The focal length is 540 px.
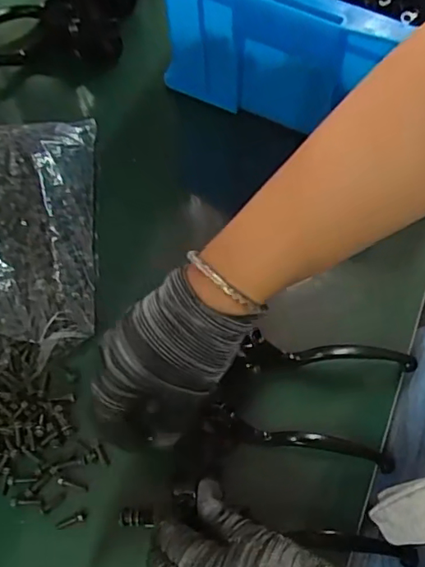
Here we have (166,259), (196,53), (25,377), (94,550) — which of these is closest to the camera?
(94,550)

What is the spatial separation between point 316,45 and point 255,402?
32.7 cm

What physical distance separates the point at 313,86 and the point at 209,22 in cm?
11.7

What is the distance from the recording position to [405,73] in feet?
1.056

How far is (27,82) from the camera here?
0.685 metres

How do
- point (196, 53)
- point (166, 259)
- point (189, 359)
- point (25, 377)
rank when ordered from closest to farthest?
point (189, 359)
point (25, 377)
point (196, 53)
point (166, 259)

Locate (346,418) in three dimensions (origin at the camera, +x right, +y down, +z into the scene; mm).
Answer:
(132, 133, 511)

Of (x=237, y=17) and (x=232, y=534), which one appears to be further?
(x=237, y=17)

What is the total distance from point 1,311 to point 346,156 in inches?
13.57

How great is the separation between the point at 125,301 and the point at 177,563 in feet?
1.535

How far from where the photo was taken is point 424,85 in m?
0.319

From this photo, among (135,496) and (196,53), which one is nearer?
(135,496)

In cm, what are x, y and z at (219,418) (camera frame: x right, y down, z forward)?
(0.5, 11.6, 44.9)

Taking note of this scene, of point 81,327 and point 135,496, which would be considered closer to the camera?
point 135,496

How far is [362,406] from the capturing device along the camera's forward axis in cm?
51.2

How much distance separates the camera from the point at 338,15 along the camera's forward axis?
0.499 metres

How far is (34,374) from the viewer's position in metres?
0.508

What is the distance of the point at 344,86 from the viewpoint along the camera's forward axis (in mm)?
566

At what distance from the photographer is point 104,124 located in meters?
0.680

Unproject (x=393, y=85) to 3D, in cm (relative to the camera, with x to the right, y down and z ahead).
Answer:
(10.2, -10.8, 32.5)

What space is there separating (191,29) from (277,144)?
0.525ft

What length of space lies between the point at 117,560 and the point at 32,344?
0.212m

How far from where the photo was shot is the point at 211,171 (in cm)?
71.9
